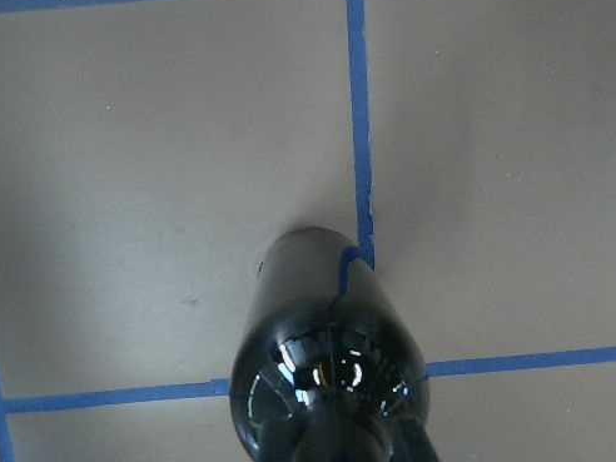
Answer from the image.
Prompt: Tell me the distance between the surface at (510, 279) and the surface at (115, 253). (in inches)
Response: approx. 9.5 inches

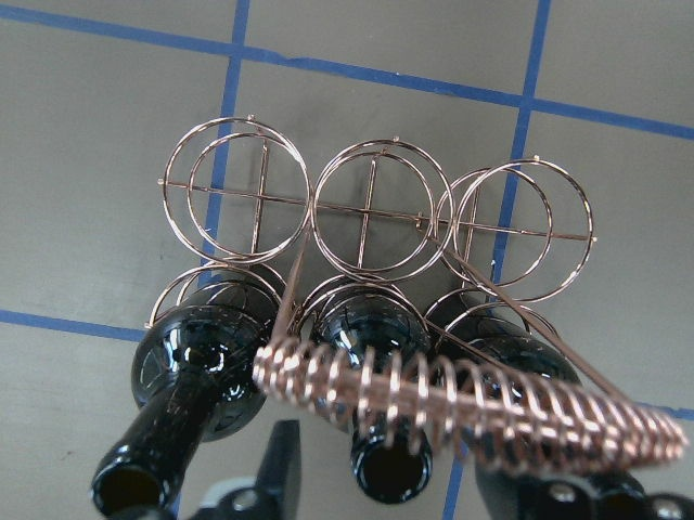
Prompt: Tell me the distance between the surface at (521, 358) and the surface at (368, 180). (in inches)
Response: approx. 7.8 inches

